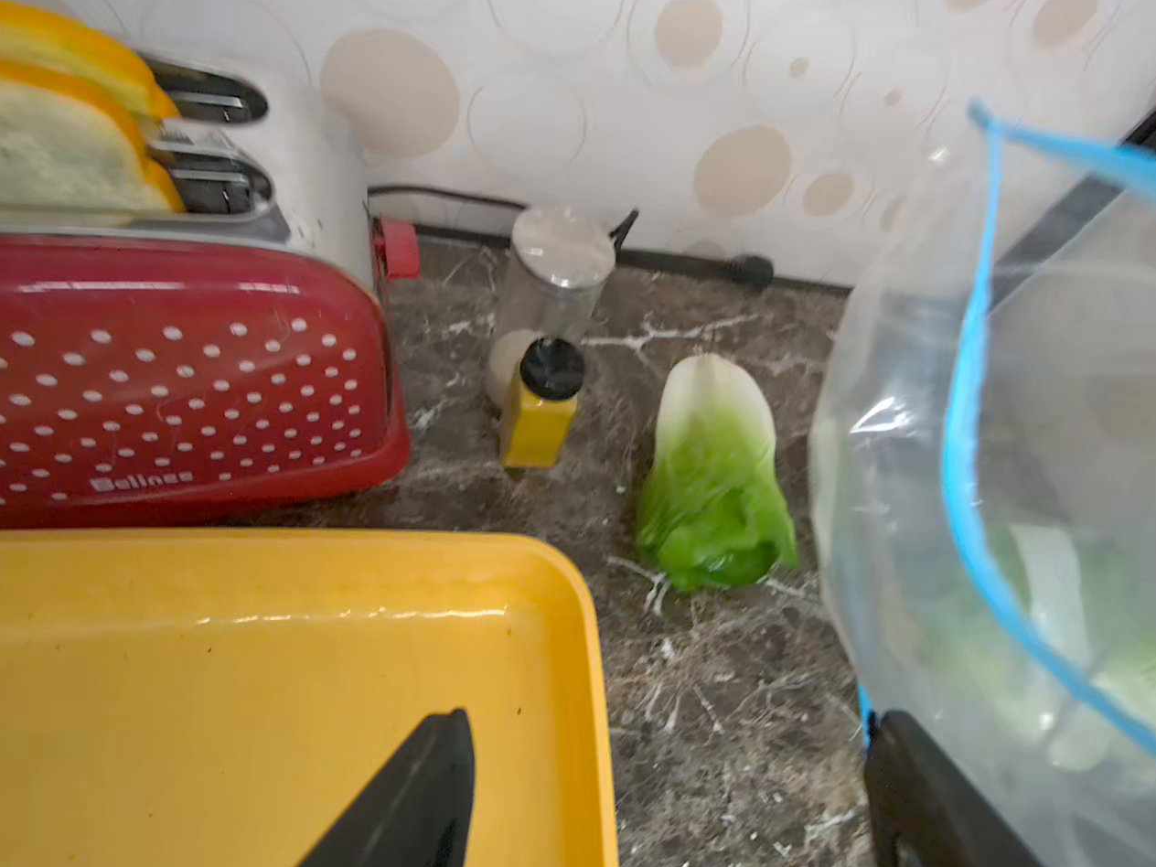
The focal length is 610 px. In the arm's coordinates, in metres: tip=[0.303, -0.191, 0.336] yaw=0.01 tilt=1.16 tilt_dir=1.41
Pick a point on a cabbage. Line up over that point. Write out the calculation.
Cabbage: at (711, 508)
Spot straight below the gripper: (446, 858)
Gap right in the picture: about 0.138 m
Gap up in the picture: about 0.193 m
Picture right, in the arm's axes = (cos(yaw), sin(yaw)) = (cos(0.01), sin(0.01)) = (1.000, 0.010)
Picture up, in the arm's axes = (-sin(yaw), cos(yaw)) = (-0.010, 1.000)
Move = gap right * picture right + gap up * picture up = 0.138 * (1.000, 0.010) + 0.193 * (-0.010, 1.000) = (0.136, 0.194) m
New position = tip + move = (0.303, -0.191) + (0.136, 0.194) = (0.439, 0.003) m
Distance to move = sqrt(0.136^2 + 0.194^2) = 0.237 m
Lined up before moving (within 0.02 m)? 0.237 >= 0.02, so no
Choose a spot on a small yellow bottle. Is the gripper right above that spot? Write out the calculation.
Small yellow bottle: at (553, 368)
Spot straight below the gripper: (446, 858)
Gap right in the picture: about 0.006 m
Gap up in the picture: about 0.247 m
Picture right, in the arm's axes = (cos(yaw), sin(yaw)) = (cos(0.01), sin(0.01)) = (1.000, 0.010)
Picture up, in the arm's axes = (-sin(yaw), cos(yaw)) = (-0.010, 1.000)
Move = gap right * picture right + gap up * picture up = 0.006 * (1.000, 0.010) + 0.247 * (-0.010, 1.000) = (0.004, 0.247) m
New position = tip + move = (0.303, -0.191) + (0.004, 0.247) = (0.307, 0.056) m
Distance to move = sqrt(0.004^2 + 0.247^2) = 0.247 m
Lined up (within 0.02 m)? 0.247 >= 0.02, so no
